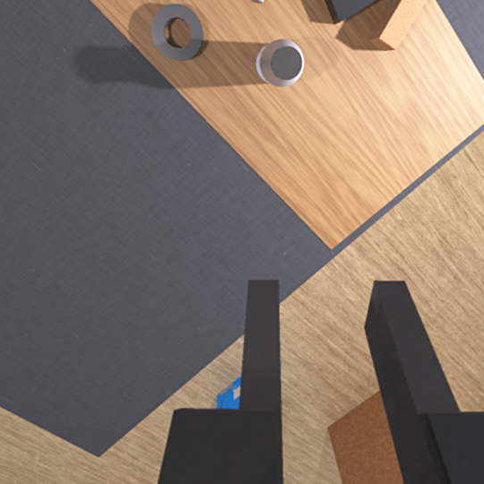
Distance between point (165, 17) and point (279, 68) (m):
0.172
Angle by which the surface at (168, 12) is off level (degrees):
0
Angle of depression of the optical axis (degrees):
65
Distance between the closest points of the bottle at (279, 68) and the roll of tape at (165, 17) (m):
0.067
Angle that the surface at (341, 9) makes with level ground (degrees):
1
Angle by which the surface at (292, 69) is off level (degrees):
0
